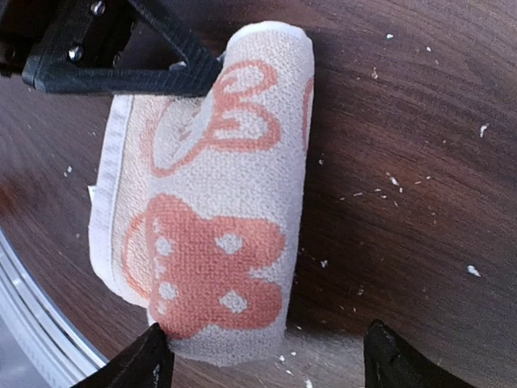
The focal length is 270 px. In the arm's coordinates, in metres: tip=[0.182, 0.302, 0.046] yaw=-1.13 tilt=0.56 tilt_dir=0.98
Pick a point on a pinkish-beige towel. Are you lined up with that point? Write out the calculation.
Pinkish-beige towel: pixel (196, 208)
Going straight down, the gripper lands at: (267, 339)
Error right in the image: about -0.018 m
Error up in the image: about 0.049 m
Image right, in the arm's axes = (cos(yaw), sin(yaw)) = (cos(-1.13), sin(-1.13)) = (0.427, -0.904)
Image up, in the arm's axes = (-sin(yaw), cos(yaw)) = (0.904, 0.427)
Move = error right * image right + error up * image up = -0.018 * (0.427, -0.904) + 0.049 * (0.904, 0.427) = (0.037, 0.037) m
Goal = tip + move = (0.182, 0.302) + (0.037, 0.037) = (0.219, 0.339) m
Length of the move = sqrt(0.037^2 + 0.037^2) = 0.052 m
Lined up (within 0.02 m)? 0.052 >= 0.02, so no
